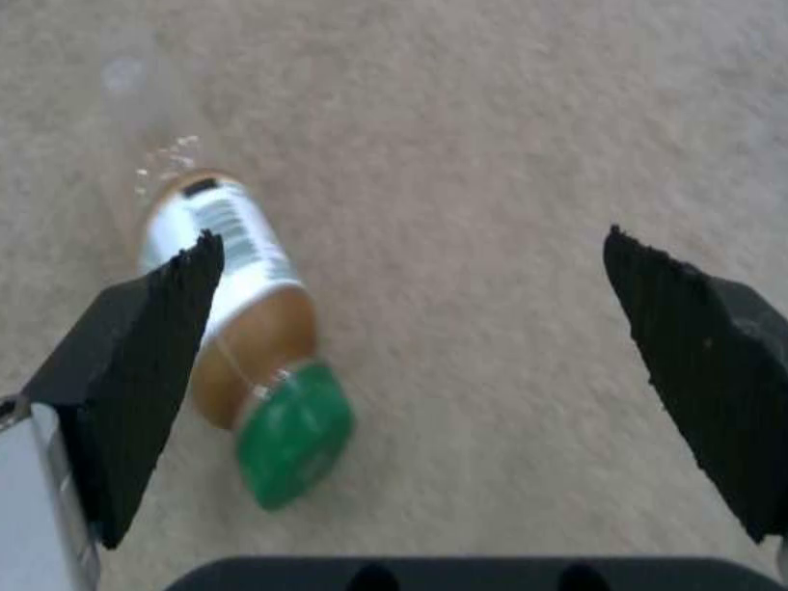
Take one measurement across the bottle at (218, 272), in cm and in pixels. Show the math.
Physical span ~ 23.8 cm
Edges: (118, 40), (311, 485)
Apparent span = sqrt((311 - 118)**2 + (485 - 40)**2) = 485 px
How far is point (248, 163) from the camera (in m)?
0.24
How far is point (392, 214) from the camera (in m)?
0.23
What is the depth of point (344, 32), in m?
0.28
